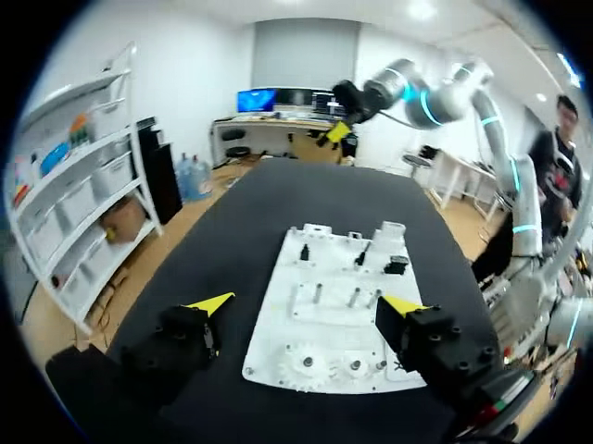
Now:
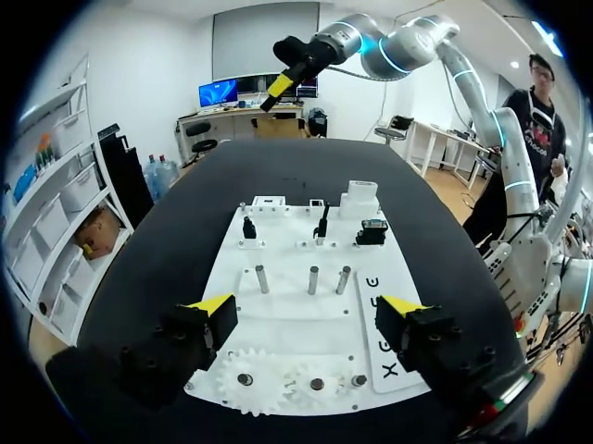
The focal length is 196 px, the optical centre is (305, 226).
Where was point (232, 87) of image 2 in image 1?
[269, 97]
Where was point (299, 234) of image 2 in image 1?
[341, 260]
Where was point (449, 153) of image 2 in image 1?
[472, 184]
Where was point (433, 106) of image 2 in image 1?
[460, 138]
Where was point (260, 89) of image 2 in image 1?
[297, 102]
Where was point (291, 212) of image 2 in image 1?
[334, 240]
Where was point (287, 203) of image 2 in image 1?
[332, 232]
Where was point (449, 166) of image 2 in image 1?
[471, 197]
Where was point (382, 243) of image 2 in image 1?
[402, 274]
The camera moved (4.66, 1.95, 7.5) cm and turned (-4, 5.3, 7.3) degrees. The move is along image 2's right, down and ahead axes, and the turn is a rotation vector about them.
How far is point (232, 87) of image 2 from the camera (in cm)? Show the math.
In image 1: (269, 97)
Lens distortion: too large to triangulate
Depth by eye ≈ 222.9 cm
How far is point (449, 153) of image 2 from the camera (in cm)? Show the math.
In image 1: (472, 184)
Lens distortion: too large to triangulate
Depth by eye ≈ 242.2 cm
